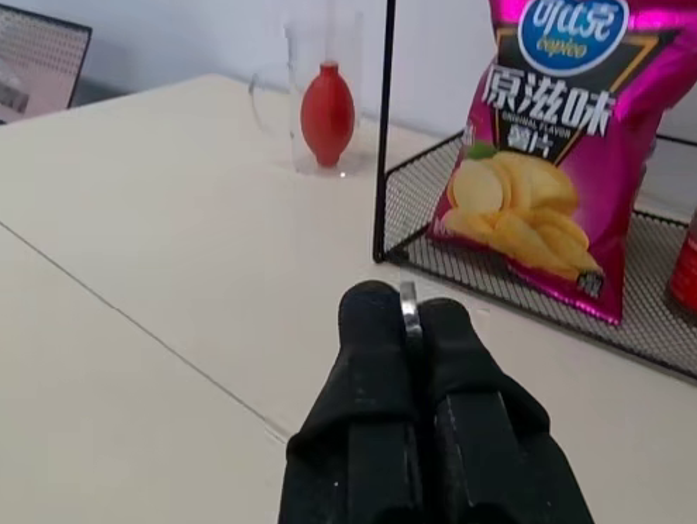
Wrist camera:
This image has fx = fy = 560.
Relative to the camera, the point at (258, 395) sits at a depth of 28 cm.
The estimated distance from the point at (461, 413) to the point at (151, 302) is 31 cm.
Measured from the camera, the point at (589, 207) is 30 cm away.
